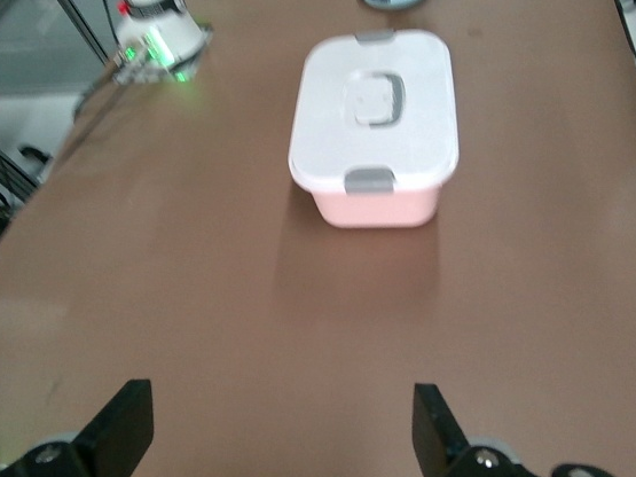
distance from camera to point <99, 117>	41 inches.
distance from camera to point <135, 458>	5 inches.
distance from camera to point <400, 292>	26 inches.
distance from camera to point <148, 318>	29 inches.
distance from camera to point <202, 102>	39 inches.
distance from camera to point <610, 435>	21 inches.
